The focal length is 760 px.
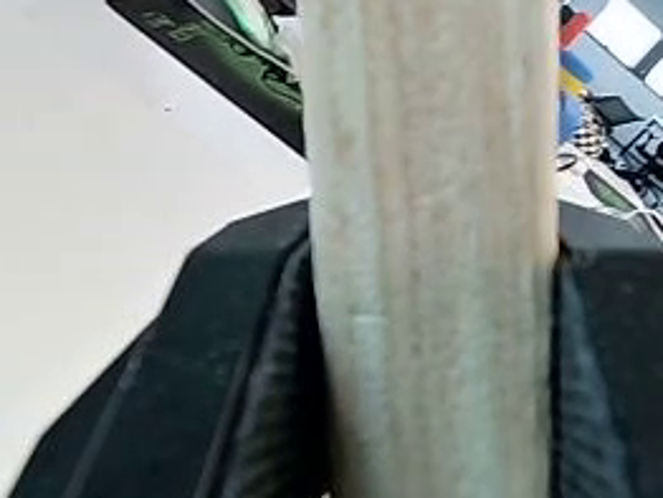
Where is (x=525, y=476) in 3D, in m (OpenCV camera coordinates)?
(0.019, 0.022, 0.075)

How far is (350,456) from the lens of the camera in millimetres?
78

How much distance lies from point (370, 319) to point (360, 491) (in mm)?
18

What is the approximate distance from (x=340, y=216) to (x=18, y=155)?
366mm

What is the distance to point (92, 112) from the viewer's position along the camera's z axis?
480 millimetres

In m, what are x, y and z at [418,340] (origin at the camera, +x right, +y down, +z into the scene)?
(0.008, 0.009, 0.073)

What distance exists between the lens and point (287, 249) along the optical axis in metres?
0.08

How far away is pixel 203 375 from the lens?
0.06 m

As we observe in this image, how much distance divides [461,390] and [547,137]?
0.083ft

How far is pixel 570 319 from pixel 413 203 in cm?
1.7

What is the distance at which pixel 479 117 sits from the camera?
6.8 centimetres

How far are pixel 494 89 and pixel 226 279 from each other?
0.03m

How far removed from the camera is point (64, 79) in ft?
1.59

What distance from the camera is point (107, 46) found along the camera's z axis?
56.7 centimetres

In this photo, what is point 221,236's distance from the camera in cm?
8.2

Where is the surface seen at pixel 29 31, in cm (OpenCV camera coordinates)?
(-19.1, -14.0, 50.2)

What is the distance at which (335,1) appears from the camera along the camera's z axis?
0.221 feet

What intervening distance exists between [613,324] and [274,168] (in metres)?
0.54
